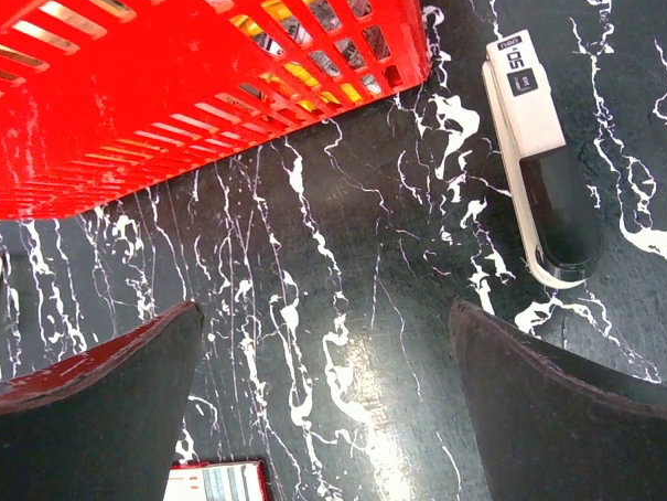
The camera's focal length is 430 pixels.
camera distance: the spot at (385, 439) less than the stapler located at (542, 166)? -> No.
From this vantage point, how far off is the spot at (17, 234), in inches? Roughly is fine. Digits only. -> 19
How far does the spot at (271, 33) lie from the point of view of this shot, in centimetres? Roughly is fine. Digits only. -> 19
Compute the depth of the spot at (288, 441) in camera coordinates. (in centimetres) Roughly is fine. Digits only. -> 34
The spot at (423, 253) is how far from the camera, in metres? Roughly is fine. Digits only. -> 0.30
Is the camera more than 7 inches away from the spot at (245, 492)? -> Yes.
